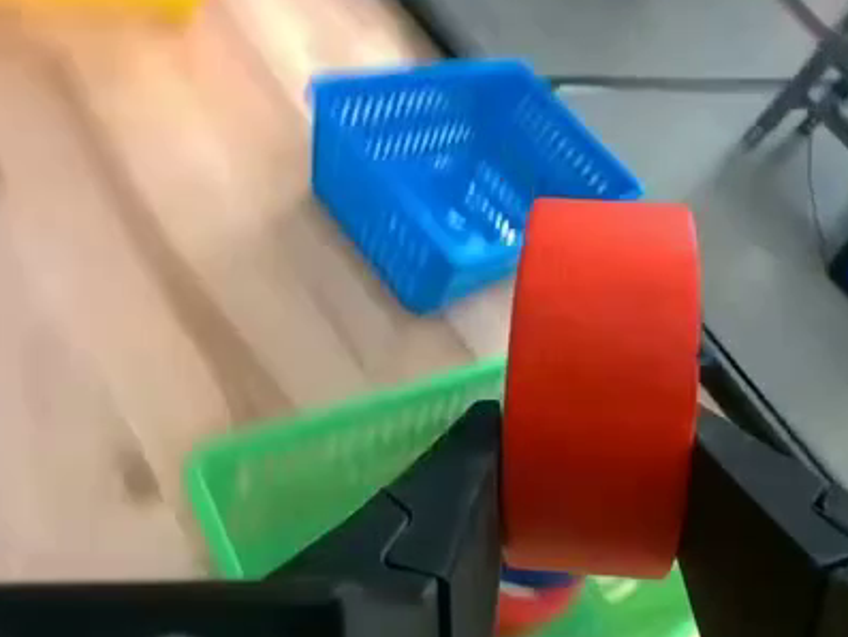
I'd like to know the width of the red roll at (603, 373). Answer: 0.024 m
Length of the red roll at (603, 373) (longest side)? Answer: 0.053 m
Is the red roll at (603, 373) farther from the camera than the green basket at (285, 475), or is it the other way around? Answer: the green basket
